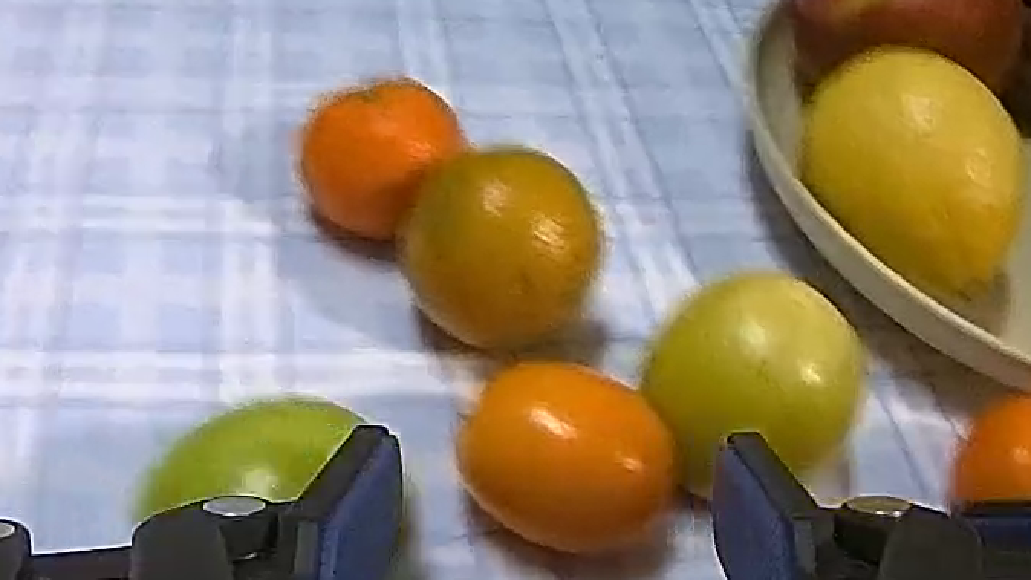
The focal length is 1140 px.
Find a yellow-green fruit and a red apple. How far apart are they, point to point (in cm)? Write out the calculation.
Yellow-green fruit: pixel (753, 380), depth ≈ 20.6 cm
Red apple: pixel (906, 2), depth ≈ 29.6 cm
Offset across the image ≈ 10.3 cm
Depth offset = 29.6 − 20.6 = 9.0 cm
Straight-line distance = √(offset across the image² + depth offset²) = √(10.3² + 9.0²) = 13.7 cm
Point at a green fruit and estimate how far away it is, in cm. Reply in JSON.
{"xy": [245, 453], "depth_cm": 17.0}
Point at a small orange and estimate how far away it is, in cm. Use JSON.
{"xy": [1028, 453], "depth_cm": 21.4}
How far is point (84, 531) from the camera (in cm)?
19.3
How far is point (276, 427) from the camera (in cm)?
17.6
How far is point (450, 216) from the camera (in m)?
0.228
